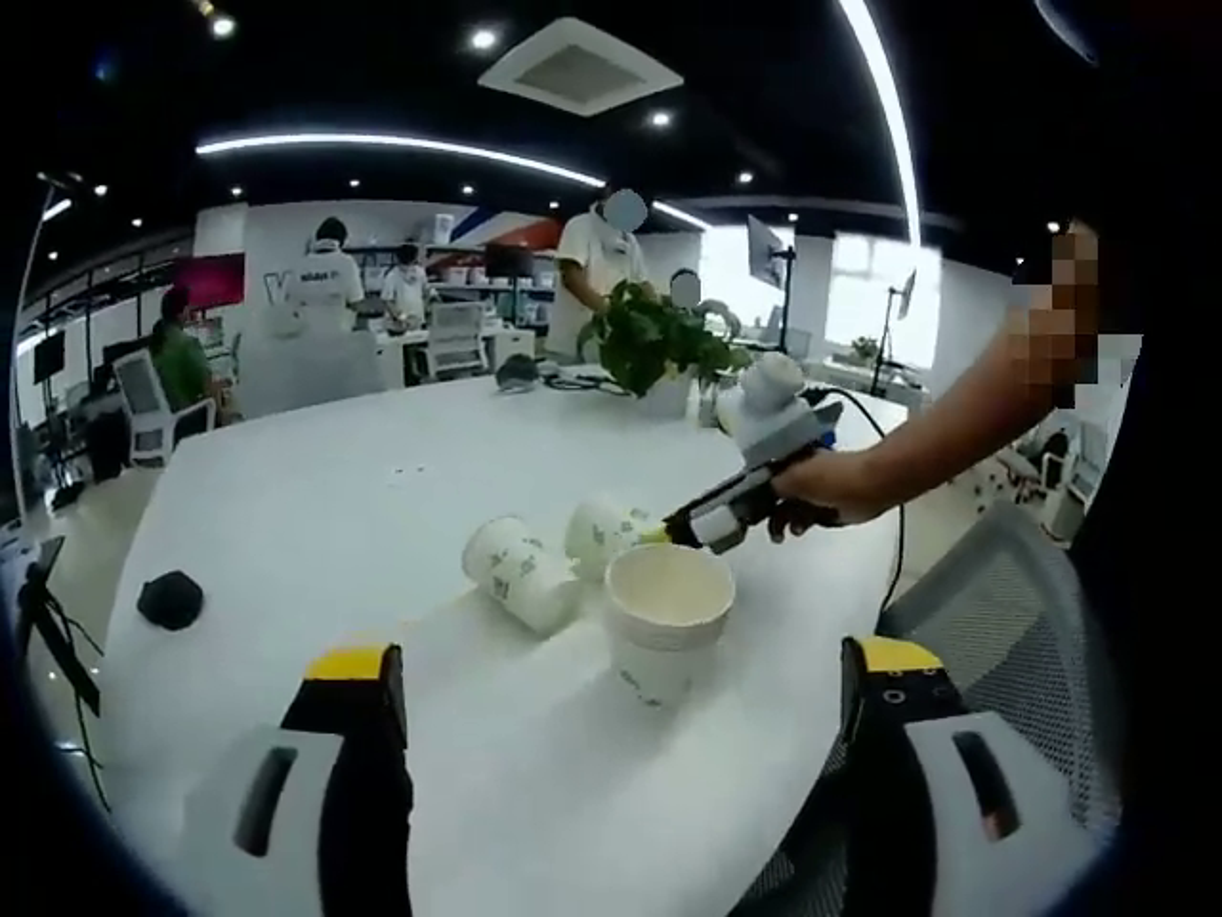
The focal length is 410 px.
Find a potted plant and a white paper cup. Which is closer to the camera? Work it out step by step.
Potted plant: pixel (655, 344), depth ≈ 82.0 cm
White paper cup: pixel (669, 591), depth ≈ 24.6 cm
Comparison: 24.6 < 82.0
Closer: white paper cup
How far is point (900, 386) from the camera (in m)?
2.735
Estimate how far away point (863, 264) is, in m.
4.366
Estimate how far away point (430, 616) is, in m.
0.298
